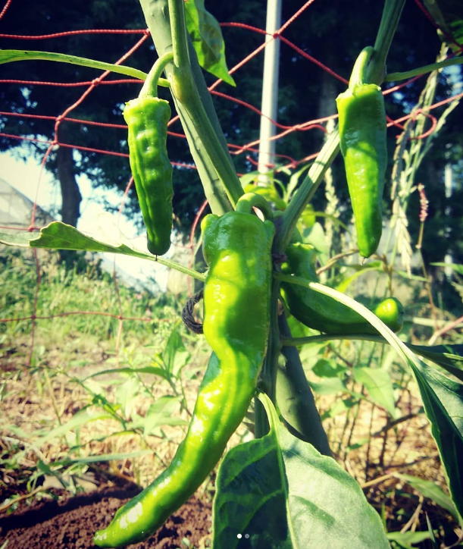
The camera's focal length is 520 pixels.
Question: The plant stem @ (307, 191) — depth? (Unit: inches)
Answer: Depth: 8.5 in.

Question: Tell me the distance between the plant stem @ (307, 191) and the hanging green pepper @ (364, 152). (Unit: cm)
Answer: Roughly 2.8 cm.

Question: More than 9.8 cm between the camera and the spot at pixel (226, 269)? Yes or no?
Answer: yes

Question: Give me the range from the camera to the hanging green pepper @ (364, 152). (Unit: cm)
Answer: About 20.1 cm from the camera.

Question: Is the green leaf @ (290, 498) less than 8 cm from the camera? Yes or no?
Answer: no

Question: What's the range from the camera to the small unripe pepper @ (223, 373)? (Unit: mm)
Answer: That's 193 mm.

